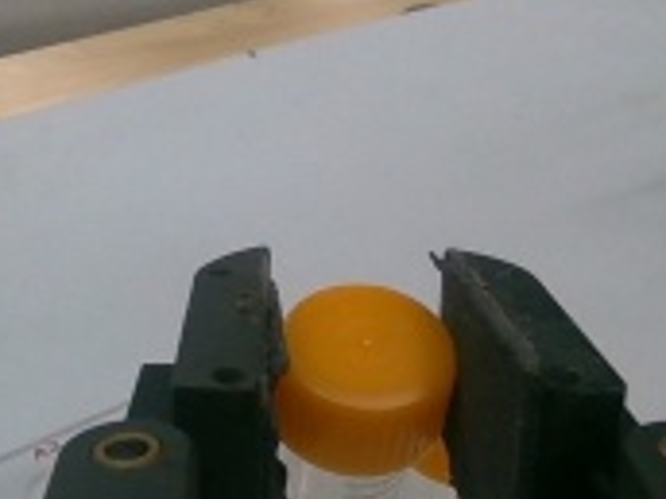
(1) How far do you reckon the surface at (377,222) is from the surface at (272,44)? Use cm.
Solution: 20.5 cm.
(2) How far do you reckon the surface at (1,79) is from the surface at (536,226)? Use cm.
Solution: 30.1 cm.
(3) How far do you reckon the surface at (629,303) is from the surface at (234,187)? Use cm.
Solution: 16.6 cm.
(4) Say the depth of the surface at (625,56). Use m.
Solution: 0.484 m.
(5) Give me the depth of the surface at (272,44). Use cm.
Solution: 51.6 cm.
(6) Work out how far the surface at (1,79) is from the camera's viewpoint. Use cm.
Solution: 46.4 cm.
